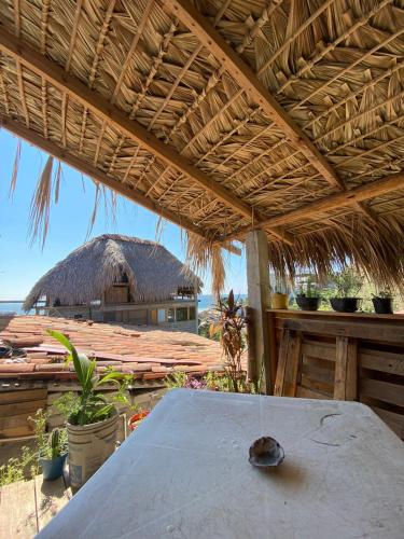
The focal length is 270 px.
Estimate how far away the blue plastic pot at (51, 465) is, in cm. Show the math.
Endpoints: (66, 453), (44, 480)
Actual size ≈ 18.4 cm
Apparent size = √((66 - 44)² + (480 - 453)²) = 35 px
Distance from the camera = focal length × actual size / apparent size = 270 × 18.4 / 35 = 141.9 cm
